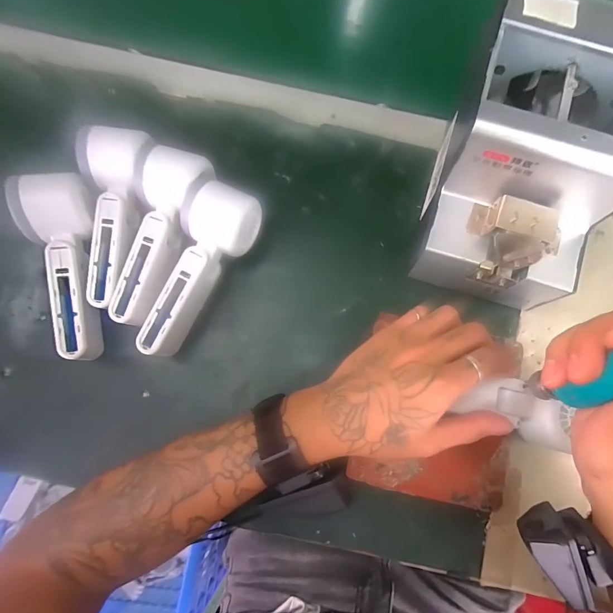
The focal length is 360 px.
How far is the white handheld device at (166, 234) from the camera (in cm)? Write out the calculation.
Opposite edges: (182, 150), (136, 325)
Real span ≈ 16.3 cm
Span in pixels = √((182 - 136)² + (325 - 150)²) = 181 px
Depth = focal length · real span / span in pixels = 360 · 16.3 / 181 = 32.4 cm
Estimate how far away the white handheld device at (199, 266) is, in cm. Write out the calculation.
Opposite edges: (237, 189), (169, 355)
Real span ≈ 16.6 cm
Span in pixels = √((237 - 169)² + (355 - 189)²) = 179 px
Depth = focal length · real span / span in pixels = 360 · 16.6 / 179 = 33.4 cm
